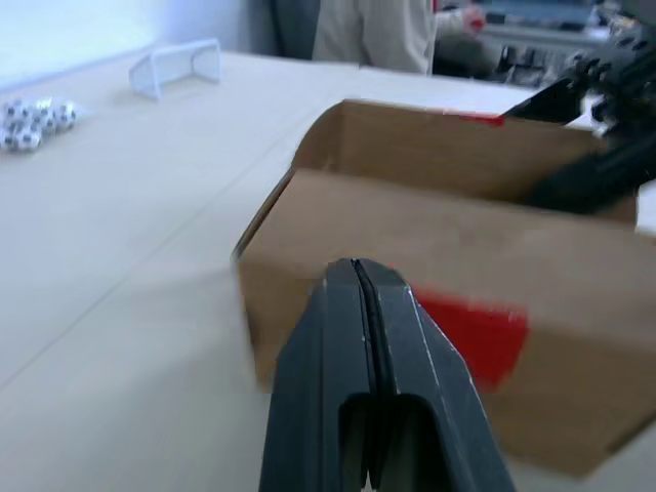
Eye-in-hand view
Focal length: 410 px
depth of point (151, 63)	0.52 metres.
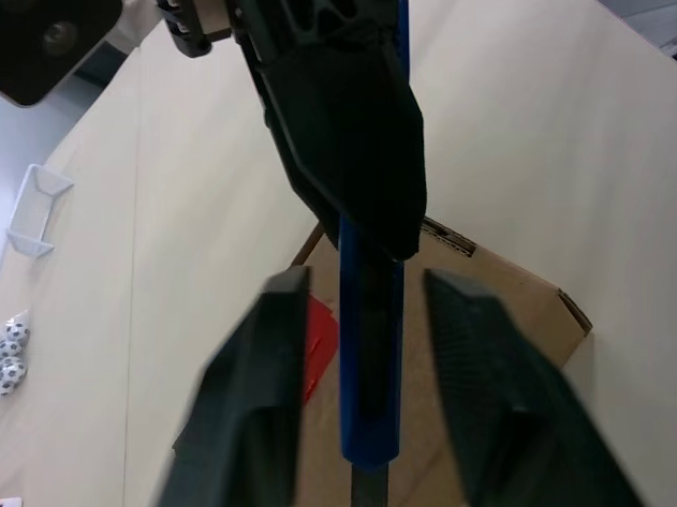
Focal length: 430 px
depth of point (604, 183)	0.18 metres.
